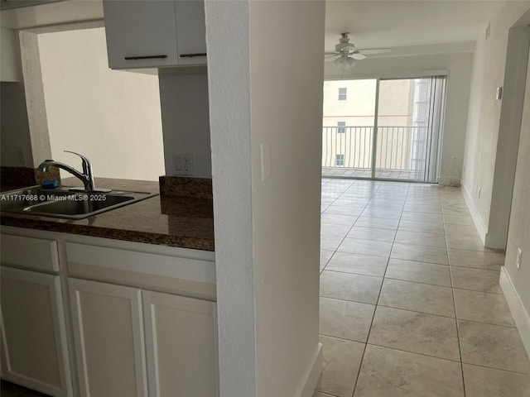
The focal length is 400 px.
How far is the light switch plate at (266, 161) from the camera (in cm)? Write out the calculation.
Endpoints: (265, 141), (266, 178)
Physical size: about 10.8 cm
Apparent size = sqrt((266 - 265)^2 + (178 - 141)^2) = 37 px
Distance from the camera = focal length * physical size / apparent size = 400 * 10.8 / 37 = 116.8 cm
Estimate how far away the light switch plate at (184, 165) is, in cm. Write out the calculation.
Endpoints: (183, 153), (183, 174)
Physical size: about 11.5 cm
Apparent size = 174 - 153 = 21 px
Distance from the camera = focal length * physical size / apparent size = 400 * 11.5 / 21 = 219.0 cm
